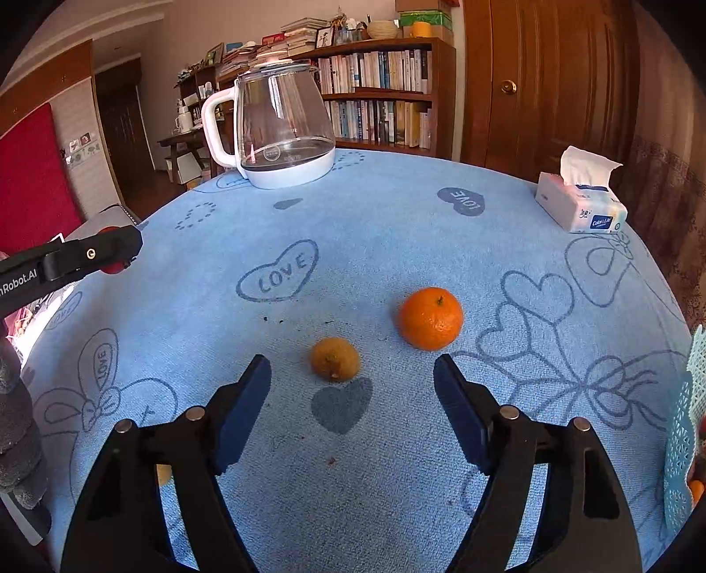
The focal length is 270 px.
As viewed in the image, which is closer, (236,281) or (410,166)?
(236,281)

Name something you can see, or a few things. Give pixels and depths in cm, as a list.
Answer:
- blue tablecloth [397,247]: 24.0 cm

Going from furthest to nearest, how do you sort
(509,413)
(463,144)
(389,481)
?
1. (463,144)
2. (389,481)
3. (509,413)

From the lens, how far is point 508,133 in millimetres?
922

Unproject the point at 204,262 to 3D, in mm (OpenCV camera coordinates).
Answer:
(-147, -26, 244)

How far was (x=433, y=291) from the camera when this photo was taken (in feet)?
0.52

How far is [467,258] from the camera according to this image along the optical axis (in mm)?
223

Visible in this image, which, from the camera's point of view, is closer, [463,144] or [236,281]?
[236,281]

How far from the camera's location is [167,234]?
0.29 m

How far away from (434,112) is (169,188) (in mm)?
3324

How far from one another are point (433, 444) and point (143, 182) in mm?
5256

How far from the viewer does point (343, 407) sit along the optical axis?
142mm

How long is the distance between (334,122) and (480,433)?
1.52 metres

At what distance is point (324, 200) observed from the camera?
12.36 inches

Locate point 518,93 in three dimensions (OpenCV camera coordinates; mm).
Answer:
(727, -844, 771)

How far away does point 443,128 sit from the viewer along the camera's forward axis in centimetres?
98.2

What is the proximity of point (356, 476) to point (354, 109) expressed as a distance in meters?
1.43

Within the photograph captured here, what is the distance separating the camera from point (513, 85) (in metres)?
0.76
